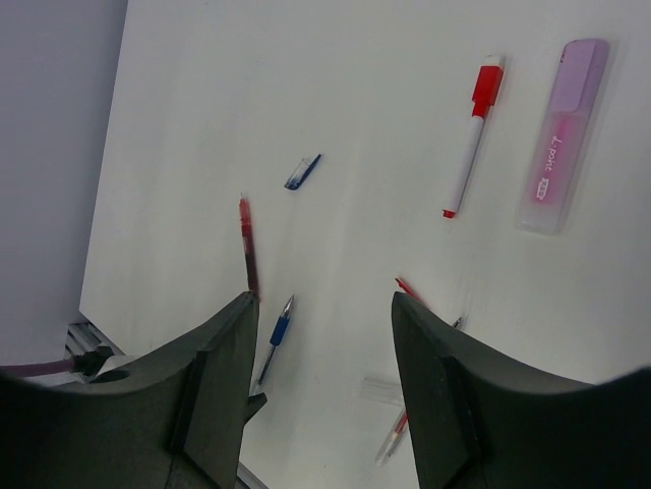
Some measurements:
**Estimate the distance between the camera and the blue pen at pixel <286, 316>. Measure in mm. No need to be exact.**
It's 386 millimeters away.

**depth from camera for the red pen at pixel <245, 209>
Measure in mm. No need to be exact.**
It's about 436 millimeters away.

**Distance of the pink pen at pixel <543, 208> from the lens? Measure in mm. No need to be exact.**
Around 248 millimeters.

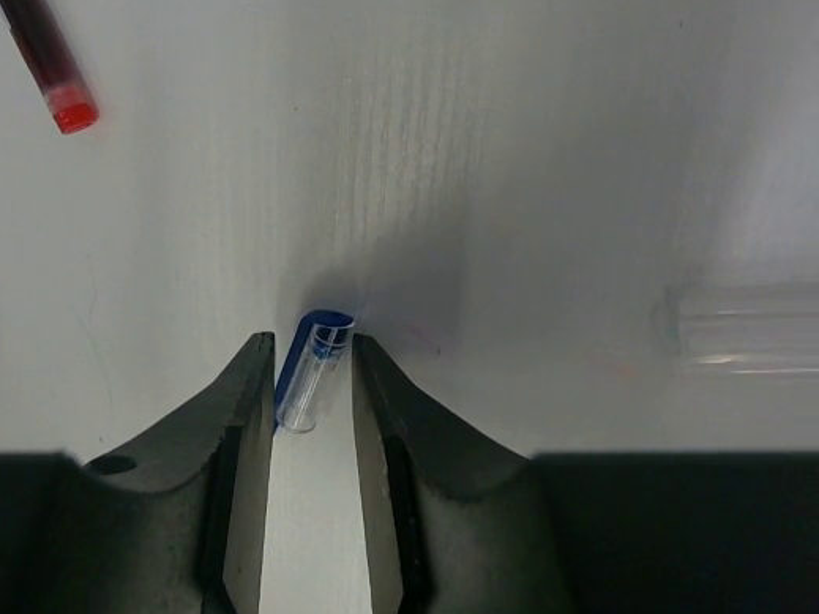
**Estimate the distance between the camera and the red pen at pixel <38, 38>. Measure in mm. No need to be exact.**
It's 155 millimeters away.

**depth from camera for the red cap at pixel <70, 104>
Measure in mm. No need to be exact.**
It's about 158 millimeters away.

